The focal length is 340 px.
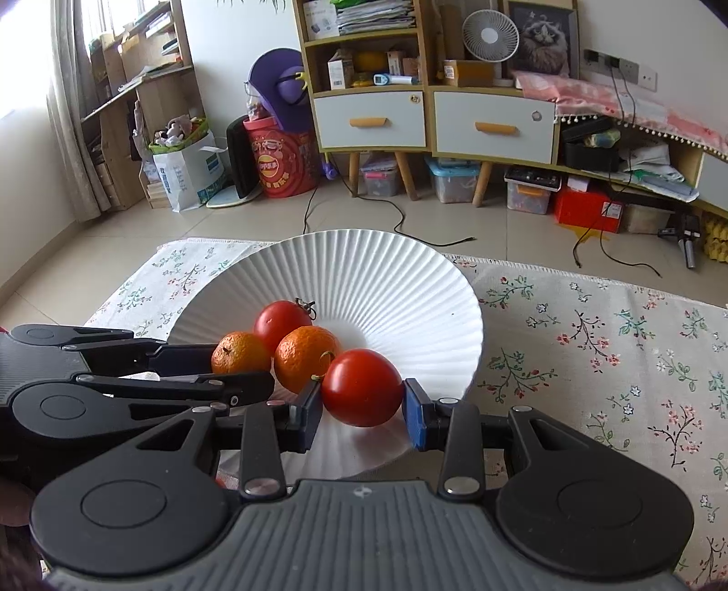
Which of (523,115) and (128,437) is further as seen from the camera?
(523,115)

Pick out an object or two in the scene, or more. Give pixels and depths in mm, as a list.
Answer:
- white ridged plate (378,277): 253 mm
- tomato (362,387): 127 mm
- floral cloth (614,346): 204 mm

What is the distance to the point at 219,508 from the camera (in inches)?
1.83

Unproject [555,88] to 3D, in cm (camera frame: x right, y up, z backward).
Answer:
(54.1, 61.3, -67.7)

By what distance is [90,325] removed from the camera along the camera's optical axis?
312 mm

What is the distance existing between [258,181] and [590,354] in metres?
1.410

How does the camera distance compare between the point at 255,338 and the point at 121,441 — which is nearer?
the point at 121,441

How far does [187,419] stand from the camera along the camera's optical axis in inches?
3.16

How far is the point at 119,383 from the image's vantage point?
4.12 inches

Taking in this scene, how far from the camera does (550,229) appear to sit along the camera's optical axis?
2.976ft

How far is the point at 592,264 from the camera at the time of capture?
765 millimetres

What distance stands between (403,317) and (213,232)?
1.146m

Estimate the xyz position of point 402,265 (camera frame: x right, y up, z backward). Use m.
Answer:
(0.031, 0.032, -0.247)

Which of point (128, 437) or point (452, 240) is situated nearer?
point (128, 437)

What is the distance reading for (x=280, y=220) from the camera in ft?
3.754

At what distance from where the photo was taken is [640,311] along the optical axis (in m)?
0.219

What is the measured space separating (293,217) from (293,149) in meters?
0.292

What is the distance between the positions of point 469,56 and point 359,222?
667 millimetres
